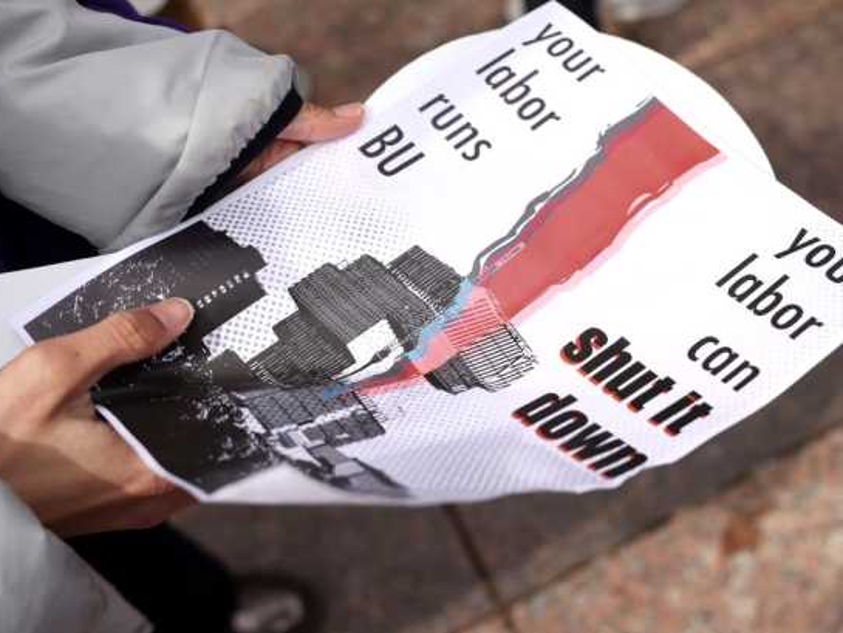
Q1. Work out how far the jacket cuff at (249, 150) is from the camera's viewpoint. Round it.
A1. 52 cm

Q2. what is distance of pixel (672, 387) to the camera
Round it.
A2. 50 cm

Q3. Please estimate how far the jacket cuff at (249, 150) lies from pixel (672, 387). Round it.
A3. 22 cm

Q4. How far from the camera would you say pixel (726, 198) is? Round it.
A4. 53 cm

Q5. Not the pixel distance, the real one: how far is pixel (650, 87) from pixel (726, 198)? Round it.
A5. 7 cm

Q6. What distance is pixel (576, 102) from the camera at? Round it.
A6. 55 cm

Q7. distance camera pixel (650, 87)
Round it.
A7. 55 cm

